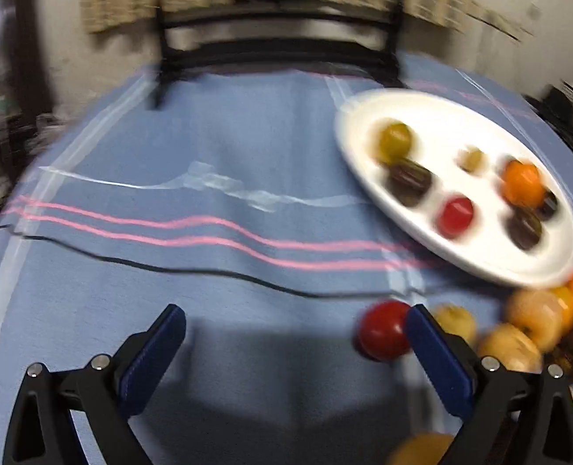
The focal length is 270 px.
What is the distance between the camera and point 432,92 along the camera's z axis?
33.8cm

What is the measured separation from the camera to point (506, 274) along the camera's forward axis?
0.114m

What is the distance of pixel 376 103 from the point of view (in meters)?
0.245

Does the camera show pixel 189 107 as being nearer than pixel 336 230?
No

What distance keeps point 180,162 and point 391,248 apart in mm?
177

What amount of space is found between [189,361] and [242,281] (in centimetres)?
5.3

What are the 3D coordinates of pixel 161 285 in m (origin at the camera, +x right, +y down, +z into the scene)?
(-0.073, 0.031, 0.143)

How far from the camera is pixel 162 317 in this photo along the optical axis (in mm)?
96

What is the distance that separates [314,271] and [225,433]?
0.103 metres

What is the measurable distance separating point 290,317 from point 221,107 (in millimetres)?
245

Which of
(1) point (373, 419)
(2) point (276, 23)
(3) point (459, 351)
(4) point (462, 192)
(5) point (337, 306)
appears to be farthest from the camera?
(2) point (276, 23)

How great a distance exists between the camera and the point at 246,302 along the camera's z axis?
0.138m

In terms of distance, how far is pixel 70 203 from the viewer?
0.570 ft

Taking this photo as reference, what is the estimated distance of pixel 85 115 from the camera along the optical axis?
26.8cm

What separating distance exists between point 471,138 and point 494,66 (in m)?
1.053

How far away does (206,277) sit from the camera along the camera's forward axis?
14.5 cm

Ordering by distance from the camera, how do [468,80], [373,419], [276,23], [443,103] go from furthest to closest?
[276,23] → [468,80] → [443,103] → [373,419]

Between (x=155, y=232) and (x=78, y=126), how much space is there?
9.37 inches

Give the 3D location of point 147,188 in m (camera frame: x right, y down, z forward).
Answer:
(-0.112, -0.035, 0.194)

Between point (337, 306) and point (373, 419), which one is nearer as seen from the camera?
point (373, 419)

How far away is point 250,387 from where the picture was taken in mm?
113

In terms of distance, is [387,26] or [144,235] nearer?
[144,235]

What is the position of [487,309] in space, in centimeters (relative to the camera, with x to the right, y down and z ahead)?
(13.4, 5.2, 13.8)
